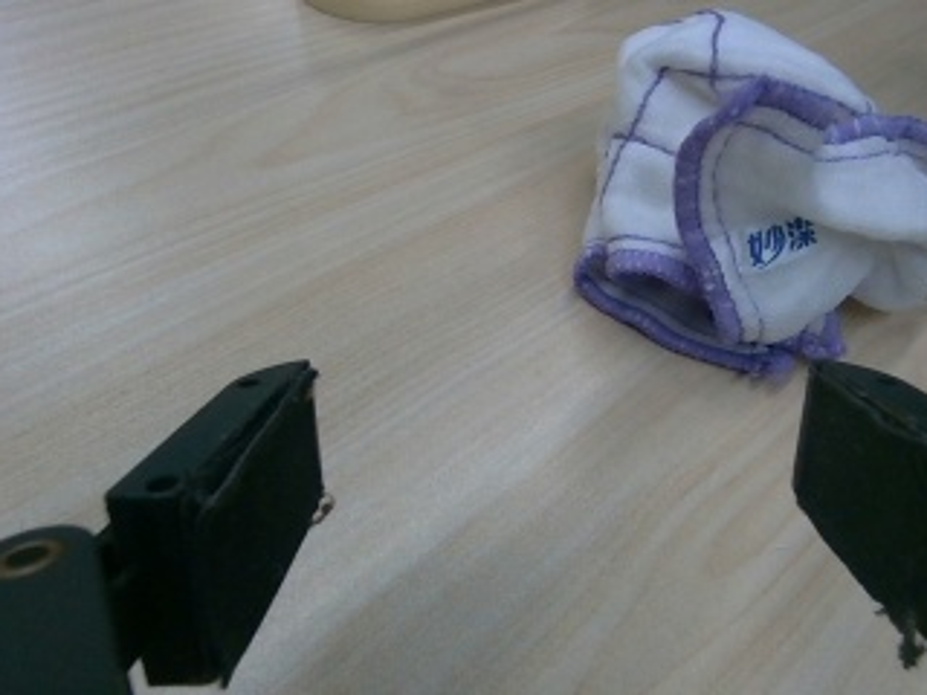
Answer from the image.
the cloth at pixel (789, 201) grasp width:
0.110 meters
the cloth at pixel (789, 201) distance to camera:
0.152 meters
